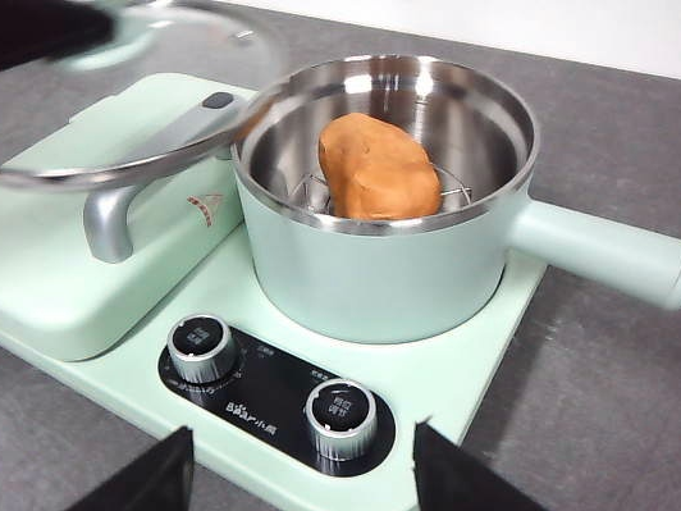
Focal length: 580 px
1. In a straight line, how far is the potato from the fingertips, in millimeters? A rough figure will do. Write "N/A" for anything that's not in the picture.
195 mm
